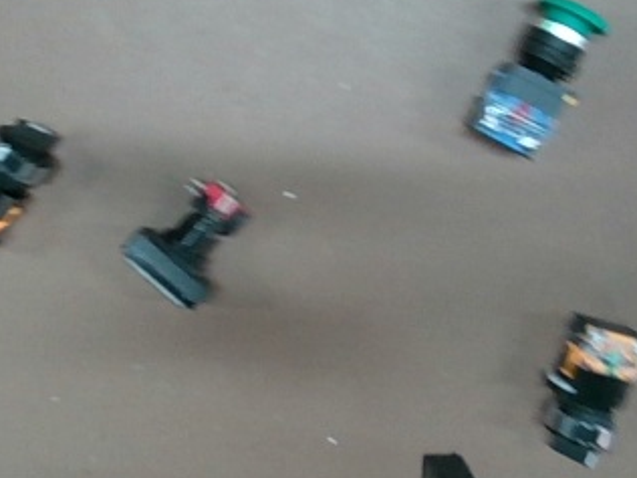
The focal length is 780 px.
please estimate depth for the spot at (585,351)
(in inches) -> approximately 16.8 inches
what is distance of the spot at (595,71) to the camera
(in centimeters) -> approximately 42.1 centimeters
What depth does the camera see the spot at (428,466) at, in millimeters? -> approximately 147 millimeters
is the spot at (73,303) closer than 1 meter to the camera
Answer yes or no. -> yes
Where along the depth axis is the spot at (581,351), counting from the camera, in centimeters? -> approximately 42.9 centimeters
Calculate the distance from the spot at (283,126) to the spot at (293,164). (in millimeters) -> approximately 22 millimeters
